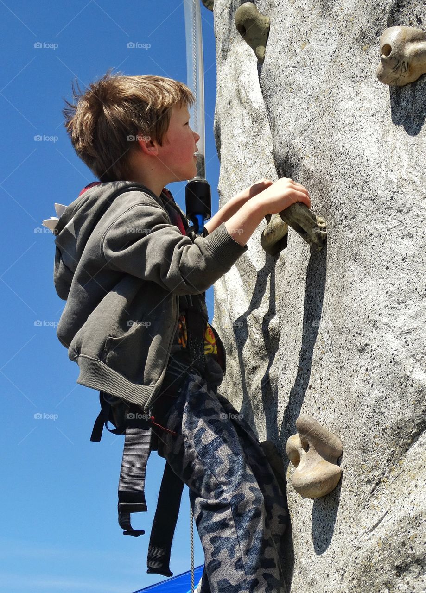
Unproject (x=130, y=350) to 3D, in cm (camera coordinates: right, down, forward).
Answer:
(-25, 16, 196)

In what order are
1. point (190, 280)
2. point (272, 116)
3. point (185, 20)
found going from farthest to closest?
point (185, 20) > point (272, 116) > point (190, 280)

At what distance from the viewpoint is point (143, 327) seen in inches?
78.5

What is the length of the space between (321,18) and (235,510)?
1.57m

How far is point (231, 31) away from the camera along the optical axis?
3566 millimetres

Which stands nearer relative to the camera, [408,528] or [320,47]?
[408,528]

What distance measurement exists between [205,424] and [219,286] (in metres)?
1.36

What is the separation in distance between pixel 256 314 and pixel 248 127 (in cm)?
105

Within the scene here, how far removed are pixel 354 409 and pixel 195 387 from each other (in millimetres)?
558

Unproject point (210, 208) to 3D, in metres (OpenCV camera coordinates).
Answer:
(-0.01, -0.38, 2.82)

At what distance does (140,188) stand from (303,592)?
135cm

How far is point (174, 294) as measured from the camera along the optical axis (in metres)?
2.05

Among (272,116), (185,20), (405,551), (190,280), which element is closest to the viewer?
(405,551)

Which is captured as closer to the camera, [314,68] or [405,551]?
[405,551]

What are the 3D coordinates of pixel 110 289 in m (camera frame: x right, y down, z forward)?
(-0.33, -0.02, 2.09)

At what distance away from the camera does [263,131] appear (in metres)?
3.13

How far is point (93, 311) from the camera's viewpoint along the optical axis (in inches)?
80.6

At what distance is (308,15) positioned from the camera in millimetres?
2188

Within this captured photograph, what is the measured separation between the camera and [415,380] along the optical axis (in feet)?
5.09

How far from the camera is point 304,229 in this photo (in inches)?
78.7

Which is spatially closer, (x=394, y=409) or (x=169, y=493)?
(x=394, y=409)

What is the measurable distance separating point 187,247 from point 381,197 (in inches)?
22.5

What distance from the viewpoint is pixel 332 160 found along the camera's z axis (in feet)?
6.33
